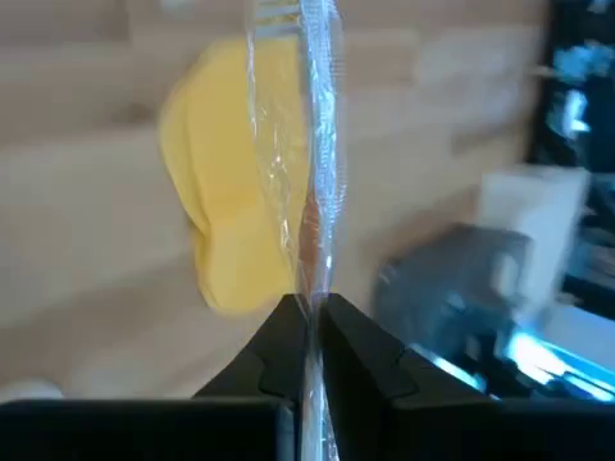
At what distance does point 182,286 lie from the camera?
0.283m

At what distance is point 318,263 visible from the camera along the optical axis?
4.26 inches

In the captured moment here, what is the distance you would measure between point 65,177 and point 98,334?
0.331 feet

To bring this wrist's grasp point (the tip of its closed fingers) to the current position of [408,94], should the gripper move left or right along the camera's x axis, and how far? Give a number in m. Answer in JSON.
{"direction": "right", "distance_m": 0.090}

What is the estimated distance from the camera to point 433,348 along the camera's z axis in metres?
0.498

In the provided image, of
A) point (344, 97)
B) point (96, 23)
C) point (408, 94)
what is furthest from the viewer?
point (408, 94)

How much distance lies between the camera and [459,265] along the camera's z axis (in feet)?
1.582

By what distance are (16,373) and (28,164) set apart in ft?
0.391

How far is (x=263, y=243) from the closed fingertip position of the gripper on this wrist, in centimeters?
20.8

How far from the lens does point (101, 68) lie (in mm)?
208

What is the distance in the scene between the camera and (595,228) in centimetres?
59.7

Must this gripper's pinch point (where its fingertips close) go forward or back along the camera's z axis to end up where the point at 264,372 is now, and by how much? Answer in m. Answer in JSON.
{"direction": "back", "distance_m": 0.046}

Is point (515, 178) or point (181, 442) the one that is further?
point (515, 178)

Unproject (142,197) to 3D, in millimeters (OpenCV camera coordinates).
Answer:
(-100, -20, 244)

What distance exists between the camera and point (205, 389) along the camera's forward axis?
5.9 centimetres

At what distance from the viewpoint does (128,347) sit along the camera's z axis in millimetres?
267

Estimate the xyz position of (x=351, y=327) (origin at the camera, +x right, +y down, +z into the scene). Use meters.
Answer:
(0.009, 0.019, 0.084)

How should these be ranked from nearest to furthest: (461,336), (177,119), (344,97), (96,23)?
(96,23)
(177,119)
(344,97)
(461,336)

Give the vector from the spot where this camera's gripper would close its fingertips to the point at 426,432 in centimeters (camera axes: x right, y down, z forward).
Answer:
(1.1, 0.3, -6.2)

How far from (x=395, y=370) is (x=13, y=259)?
216mm

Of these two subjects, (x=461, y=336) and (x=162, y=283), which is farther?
(x=461, y=336)

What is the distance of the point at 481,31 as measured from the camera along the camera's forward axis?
0.448 m

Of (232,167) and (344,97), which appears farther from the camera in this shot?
(344,97)

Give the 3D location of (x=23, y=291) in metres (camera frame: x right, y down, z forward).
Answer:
(-0.153, 0.033, 0.212)

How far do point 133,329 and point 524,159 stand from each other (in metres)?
0.594

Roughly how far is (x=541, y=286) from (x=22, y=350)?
61.8 cm

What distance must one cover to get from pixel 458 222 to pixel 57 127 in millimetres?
471
